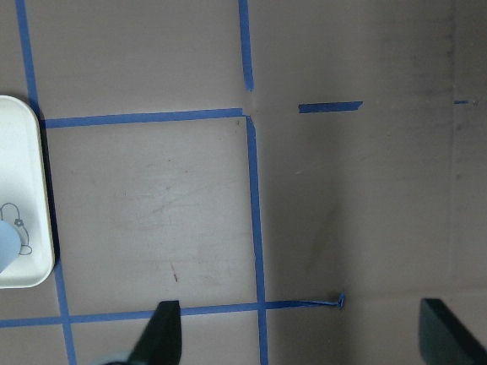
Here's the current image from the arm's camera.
Tell me which way, left or right, the TCP should go for the pale-blue IKEA cup.
Left.
How far must you still advance to be level with the pale-blue IKEA cup?
27.7cm.
